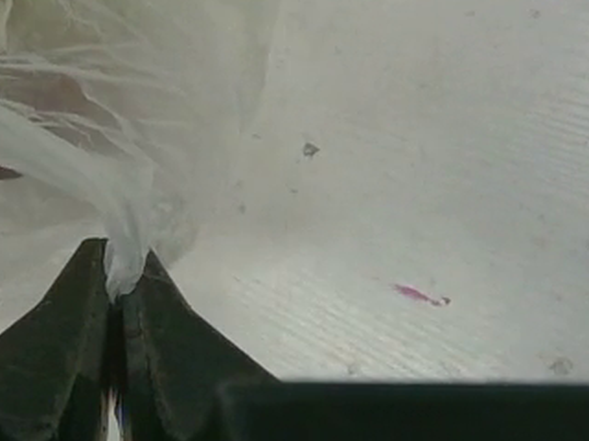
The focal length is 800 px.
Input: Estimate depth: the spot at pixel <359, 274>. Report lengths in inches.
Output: Maybe 10.1 inches.
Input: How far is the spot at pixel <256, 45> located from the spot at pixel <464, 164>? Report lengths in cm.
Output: 7.9 centimeters or so.
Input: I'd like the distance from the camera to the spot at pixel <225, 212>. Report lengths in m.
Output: The spot at pixel <225, 212> sits about 0.277 meters away.
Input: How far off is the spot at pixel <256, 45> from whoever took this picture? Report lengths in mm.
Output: Its depth is about 272 millimeters.
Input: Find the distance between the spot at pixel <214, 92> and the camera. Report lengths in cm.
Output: I'd estimate 27.3 centimeters.
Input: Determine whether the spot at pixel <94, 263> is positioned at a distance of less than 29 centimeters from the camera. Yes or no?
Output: Yes
